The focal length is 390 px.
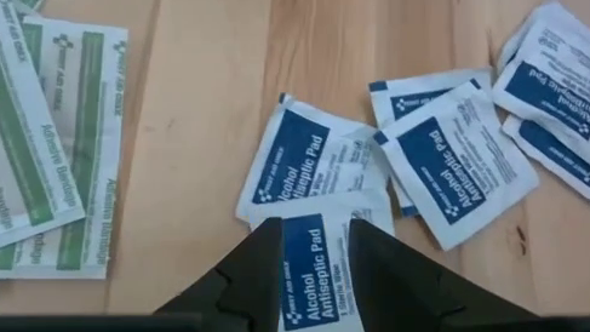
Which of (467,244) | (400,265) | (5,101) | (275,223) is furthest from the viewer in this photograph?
(467,244)

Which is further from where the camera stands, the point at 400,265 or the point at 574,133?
the point at 574,133

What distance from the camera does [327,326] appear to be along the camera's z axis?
5.20 inches

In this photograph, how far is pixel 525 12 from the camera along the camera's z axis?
0.177 meters

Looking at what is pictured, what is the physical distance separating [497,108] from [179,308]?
150mm

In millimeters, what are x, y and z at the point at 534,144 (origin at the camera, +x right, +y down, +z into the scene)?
(95, -8, 159)

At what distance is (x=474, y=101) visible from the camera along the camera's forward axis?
0.159 meters

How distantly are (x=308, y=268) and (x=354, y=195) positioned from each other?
0.031m

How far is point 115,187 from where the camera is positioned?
0.443 feet

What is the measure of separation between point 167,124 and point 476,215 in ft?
0.391

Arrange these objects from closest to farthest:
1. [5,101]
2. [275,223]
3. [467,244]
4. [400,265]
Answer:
[400,265]
[275,223]
[5,101]
[467,244]

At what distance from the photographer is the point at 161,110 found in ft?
0.472

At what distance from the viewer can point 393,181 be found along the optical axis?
5.76 inches

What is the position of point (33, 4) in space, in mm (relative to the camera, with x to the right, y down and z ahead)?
(-101, -62, 146)

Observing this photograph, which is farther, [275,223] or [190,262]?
[190,262]

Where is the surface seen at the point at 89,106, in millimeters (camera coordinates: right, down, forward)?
(-75, -22, 139)

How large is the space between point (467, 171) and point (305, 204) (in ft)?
0.209

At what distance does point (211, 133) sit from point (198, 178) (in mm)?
17

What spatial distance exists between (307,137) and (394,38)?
0.192 ft

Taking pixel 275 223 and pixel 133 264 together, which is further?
pixel 133 264

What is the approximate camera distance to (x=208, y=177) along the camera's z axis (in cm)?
14.0

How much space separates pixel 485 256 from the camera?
0.147 m

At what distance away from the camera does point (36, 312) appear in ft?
0.402
